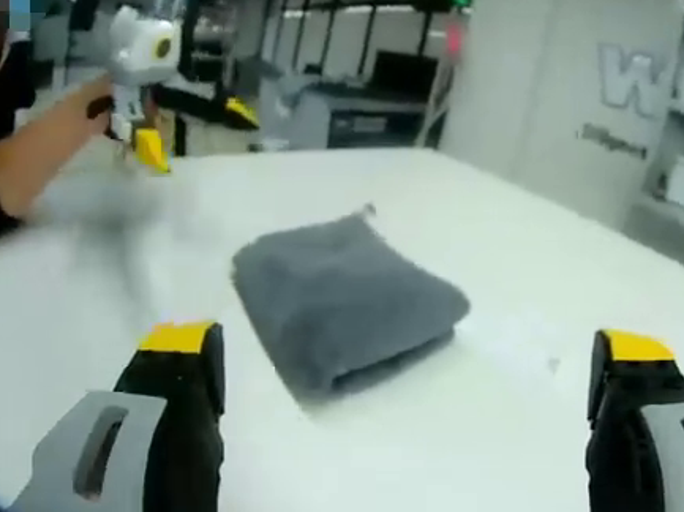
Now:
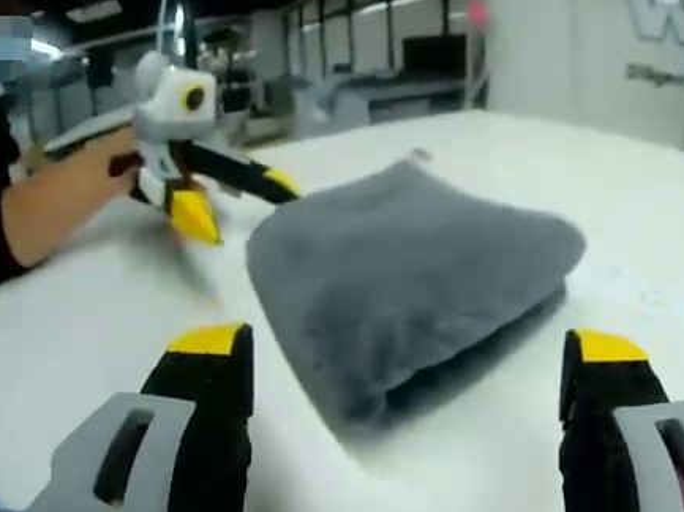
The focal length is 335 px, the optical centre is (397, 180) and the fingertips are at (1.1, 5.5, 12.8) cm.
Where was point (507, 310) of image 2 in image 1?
[408, 342]
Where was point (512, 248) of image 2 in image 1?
[419, 303]
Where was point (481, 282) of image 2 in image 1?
[395, 321]
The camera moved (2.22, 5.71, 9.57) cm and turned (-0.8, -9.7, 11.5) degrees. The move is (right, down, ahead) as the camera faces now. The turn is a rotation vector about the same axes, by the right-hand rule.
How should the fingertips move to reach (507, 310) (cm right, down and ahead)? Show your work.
Same point in image 1: (408, 342)
Lens distortion: too large to triangulate
Depth by eye ≈ 14.4 cm
Right of the camera ≈ 5.2 cm
Down from the camera ≈ 6.2 cm
From the fingertips = (right, down, depth) - fingertips = (5.2, 6.2, 14.4) - (1.1, 5.5, 12.8) = (4.1, 0.7, 1.6) cm
Between the fingers? no
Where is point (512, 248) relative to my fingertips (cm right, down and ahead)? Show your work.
Same point in image 1: (419, 303)
Lens distortion: too large to triangulate
Depth by eye ≈ 17.4 cm
Right of the camera ≈ 6.3 cm
Down from the camera ≈ 3.8 cm
From the fingertips = (right, down, depth) - fingertips = (6.3, 3.8, 17.4) - (1.1, 5.5, 12.8) = (5.2, -1.7, 4.6) cm
Between the fingers? no
